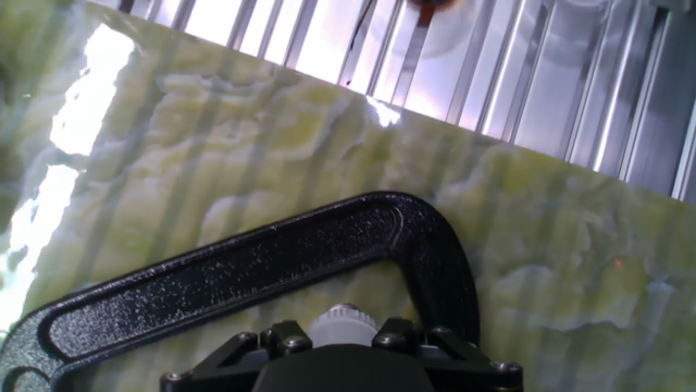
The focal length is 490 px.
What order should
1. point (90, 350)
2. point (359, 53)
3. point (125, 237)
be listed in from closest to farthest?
point (90, 350) < point (125, 237) < point (359, 53)

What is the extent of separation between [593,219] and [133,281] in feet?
0.983

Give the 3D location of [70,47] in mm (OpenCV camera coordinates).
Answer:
(-189, -97, 333)

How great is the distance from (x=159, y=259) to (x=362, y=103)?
0.169 metres

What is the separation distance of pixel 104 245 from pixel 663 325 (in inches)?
14.51

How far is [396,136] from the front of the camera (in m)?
0.333

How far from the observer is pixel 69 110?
1.075ft

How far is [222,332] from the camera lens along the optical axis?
0.313m

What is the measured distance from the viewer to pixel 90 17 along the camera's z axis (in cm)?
33.6

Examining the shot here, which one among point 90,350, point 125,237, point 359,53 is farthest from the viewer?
point 359,53

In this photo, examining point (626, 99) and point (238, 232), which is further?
point (626, 99)

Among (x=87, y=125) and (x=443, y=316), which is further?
(x=87, y=125)

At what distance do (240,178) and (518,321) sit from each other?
205 millimetres

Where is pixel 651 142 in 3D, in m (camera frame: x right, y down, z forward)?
(0.207, -0.034, 0.340)

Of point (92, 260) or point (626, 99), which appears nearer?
point (92, 260)

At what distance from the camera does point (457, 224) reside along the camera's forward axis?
327 mm

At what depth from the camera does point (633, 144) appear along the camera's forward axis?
340 mm

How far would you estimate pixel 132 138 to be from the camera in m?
0.327

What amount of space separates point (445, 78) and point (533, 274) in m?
0.145

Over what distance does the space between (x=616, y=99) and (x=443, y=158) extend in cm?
12.9

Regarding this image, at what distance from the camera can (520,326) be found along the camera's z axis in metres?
0.321

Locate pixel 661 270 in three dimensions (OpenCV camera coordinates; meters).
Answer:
(0.207, 0.052, 0.328)

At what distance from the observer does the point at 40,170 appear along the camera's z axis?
32.2 cm
